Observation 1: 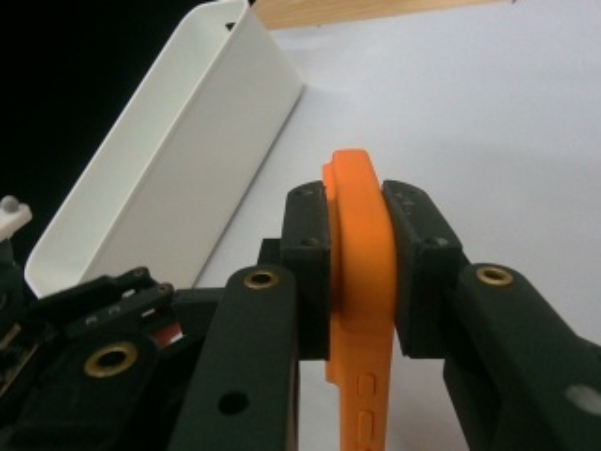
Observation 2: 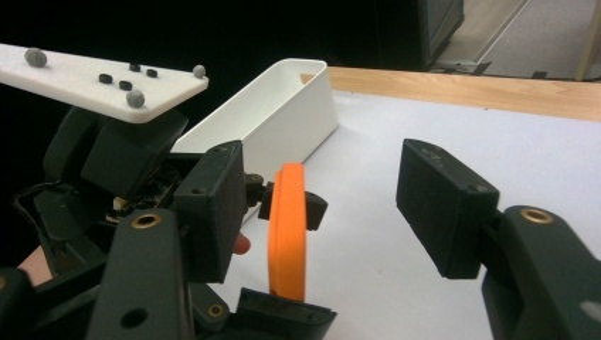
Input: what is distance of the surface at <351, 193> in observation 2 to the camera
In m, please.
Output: 0.354
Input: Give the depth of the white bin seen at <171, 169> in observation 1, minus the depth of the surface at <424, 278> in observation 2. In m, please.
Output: 0.056
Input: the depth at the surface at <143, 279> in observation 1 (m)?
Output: 0.212
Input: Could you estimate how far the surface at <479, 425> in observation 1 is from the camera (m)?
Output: 0.066
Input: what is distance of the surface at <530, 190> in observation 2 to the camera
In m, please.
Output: 0.281
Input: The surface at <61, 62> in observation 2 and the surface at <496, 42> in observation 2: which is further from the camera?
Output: surface at <496, 42> in observation 2
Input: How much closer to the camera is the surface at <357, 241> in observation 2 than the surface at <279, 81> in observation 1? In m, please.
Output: 0.058
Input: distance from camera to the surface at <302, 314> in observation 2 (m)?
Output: 0.113
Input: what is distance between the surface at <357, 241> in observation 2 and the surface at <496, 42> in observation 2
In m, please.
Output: 1.927
